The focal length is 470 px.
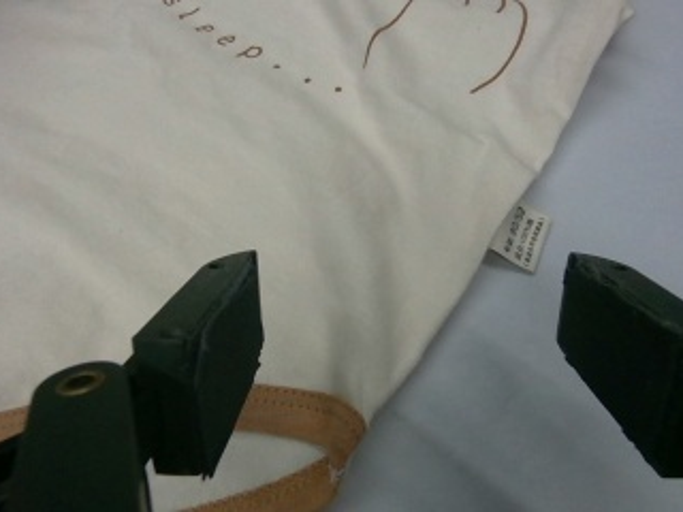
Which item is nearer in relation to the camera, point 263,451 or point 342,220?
point 263,451

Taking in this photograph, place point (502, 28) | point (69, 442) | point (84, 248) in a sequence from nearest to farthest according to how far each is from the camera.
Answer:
point (69, 442) < point (84, 248) < point (502, 28)

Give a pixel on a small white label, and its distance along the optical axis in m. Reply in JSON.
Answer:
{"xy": [521, 240], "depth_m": 0.134}

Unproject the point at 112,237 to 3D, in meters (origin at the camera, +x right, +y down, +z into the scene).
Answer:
(-0.074, -0.006, 0.155)

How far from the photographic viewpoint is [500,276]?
0.130m

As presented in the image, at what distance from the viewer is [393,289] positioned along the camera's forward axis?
132mm

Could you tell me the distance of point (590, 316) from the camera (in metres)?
0.083

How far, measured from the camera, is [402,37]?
181 mm

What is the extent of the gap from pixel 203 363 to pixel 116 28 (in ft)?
0.656

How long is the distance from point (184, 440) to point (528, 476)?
0.081m

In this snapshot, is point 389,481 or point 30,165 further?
point 30,165

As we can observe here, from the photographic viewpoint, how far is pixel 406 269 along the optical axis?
135 mm

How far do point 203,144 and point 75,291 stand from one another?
0.210ft

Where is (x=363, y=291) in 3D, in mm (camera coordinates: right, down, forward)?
(7, 10, 133)

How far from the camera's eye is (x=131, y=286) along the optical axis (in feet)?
0.476

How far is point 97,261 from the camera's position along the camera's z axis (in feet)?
0.498

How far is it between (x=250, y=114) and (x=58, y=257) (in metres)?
0.080

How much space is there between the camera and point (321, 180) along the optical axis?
15.4 centimetres
